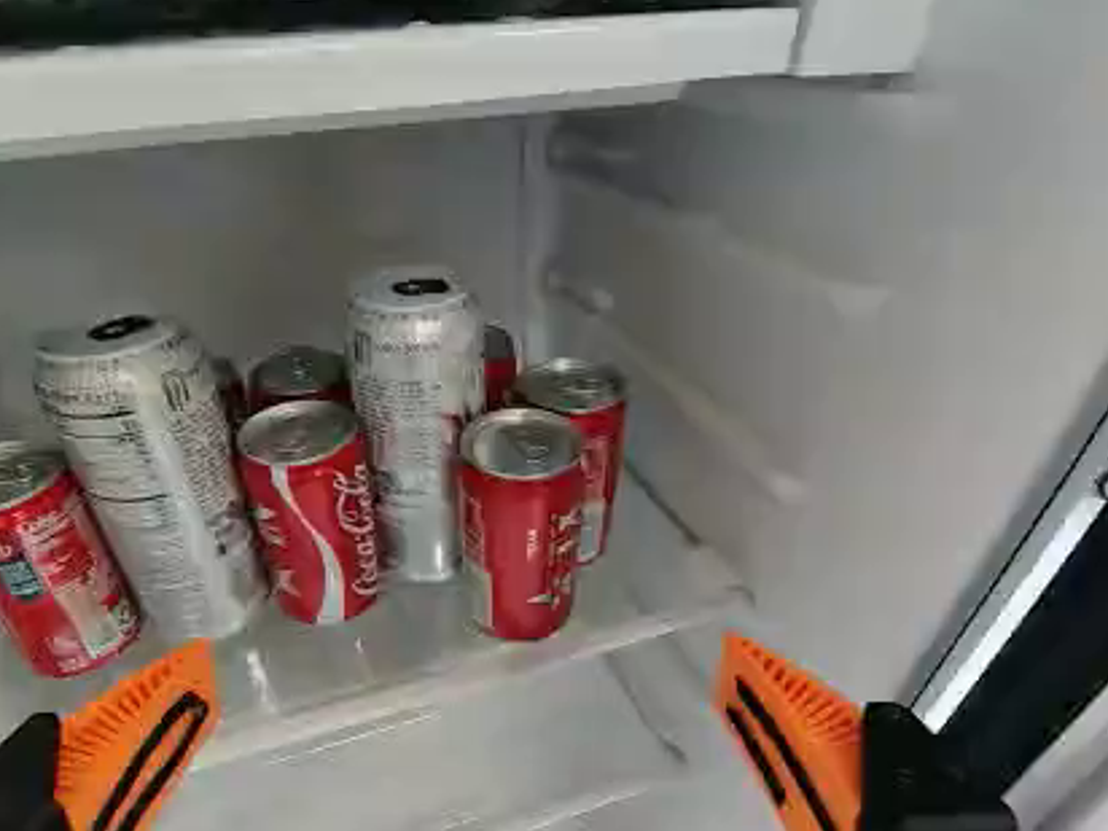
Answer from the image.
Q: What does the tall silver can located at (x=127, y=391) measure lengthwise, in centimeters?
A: 15.0 cm
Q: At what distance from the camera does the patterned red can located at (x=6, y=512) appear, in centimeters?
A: 25.6 cm
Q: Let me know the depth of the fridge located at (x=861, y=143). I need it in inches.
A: 8.8 in
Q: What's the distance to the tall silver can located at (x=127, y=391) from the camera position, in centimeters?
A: 24.2 cm
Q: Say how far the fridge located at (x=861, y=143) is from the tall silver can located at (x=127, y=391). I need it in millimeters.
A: 280 mm
